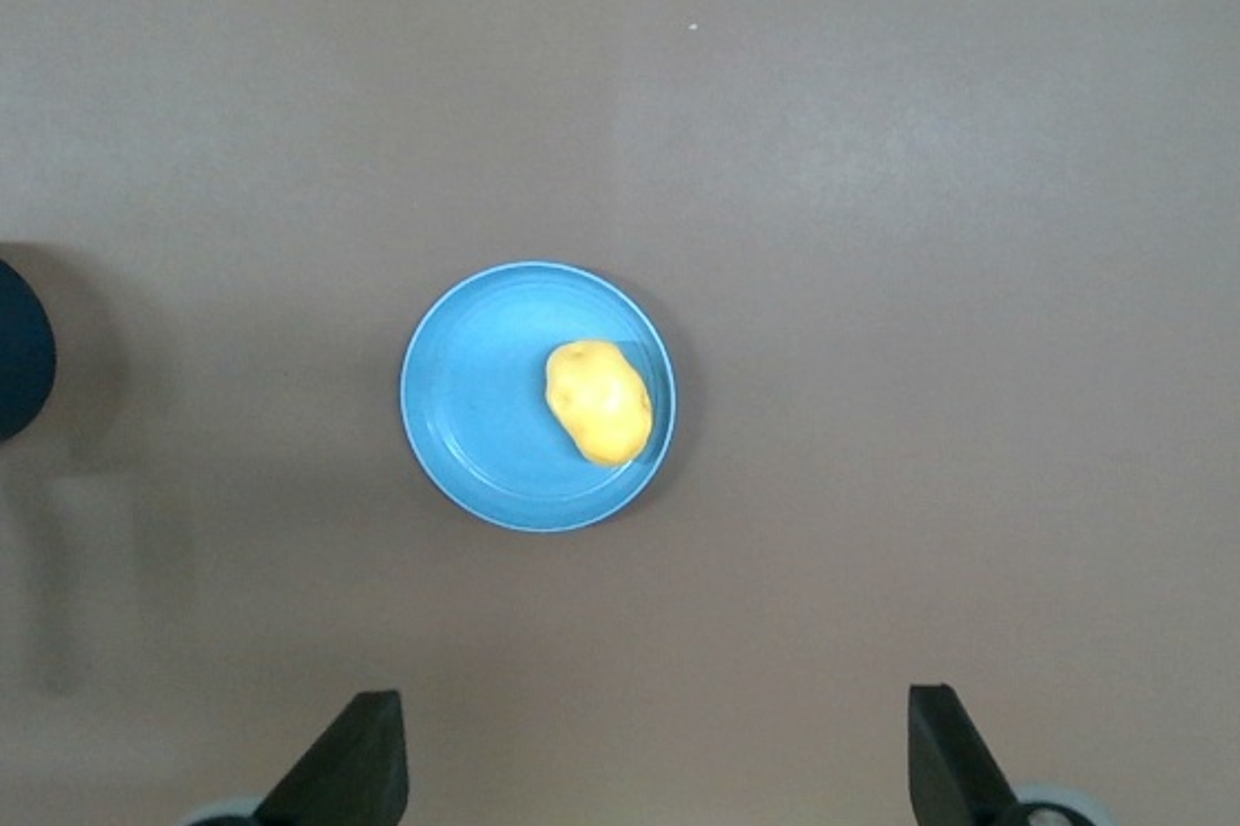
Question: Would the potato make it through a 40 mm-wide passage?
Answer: No.

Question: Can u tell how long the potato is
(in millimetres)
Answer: 94

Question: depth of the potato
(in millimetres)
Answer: 590

